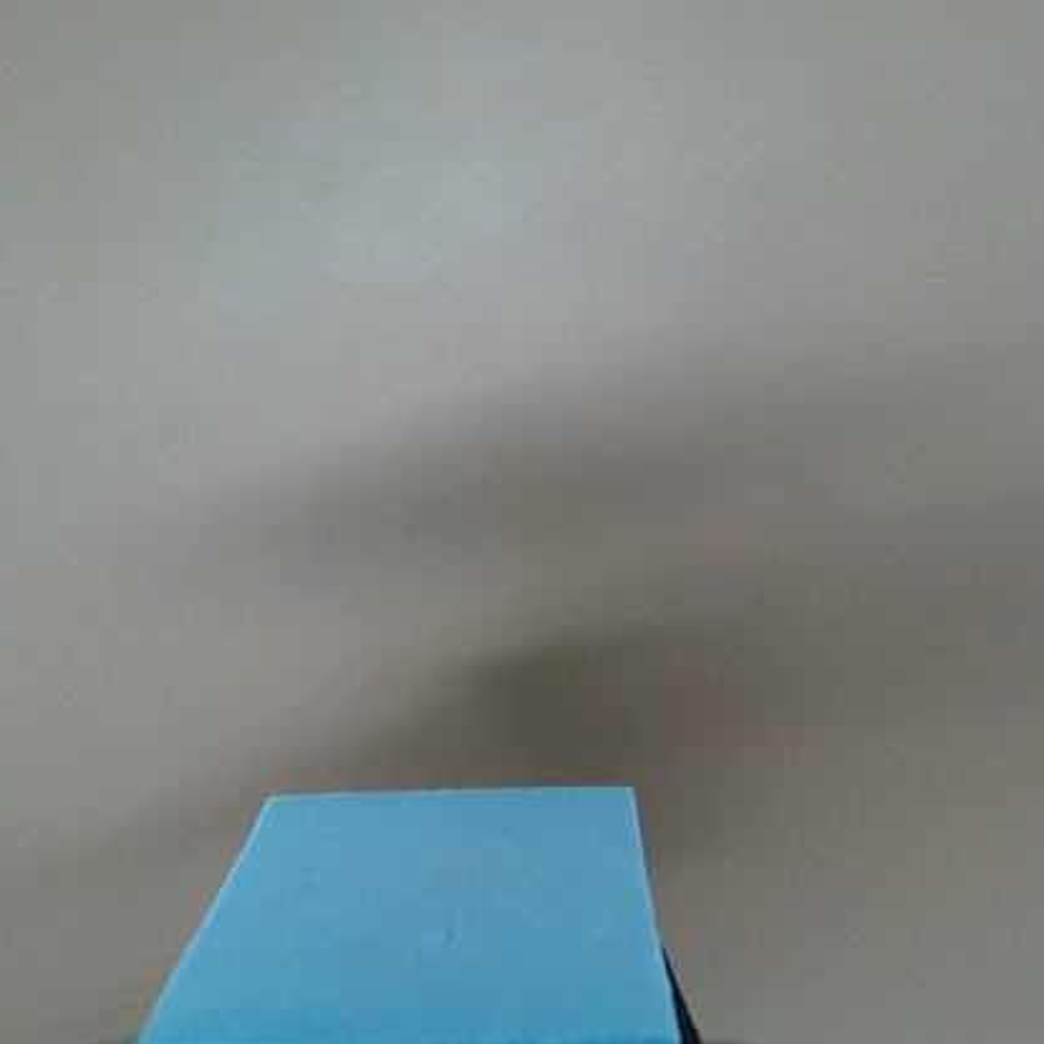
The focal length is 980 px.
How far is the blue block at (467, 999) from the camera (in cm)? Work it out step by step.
Physical span ≈ 5.9 cm
Endpoints: (160, 999), (669, 999)
Apparent span = 669 - 160 = 509 px
Depth = focal length * physical span / apparent span = 980 * 5.9 / 509 = 11.4 cm
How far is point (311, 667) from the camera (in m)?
0.28
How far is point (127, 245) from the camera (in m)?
0.25
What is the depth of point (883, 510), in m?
0.27
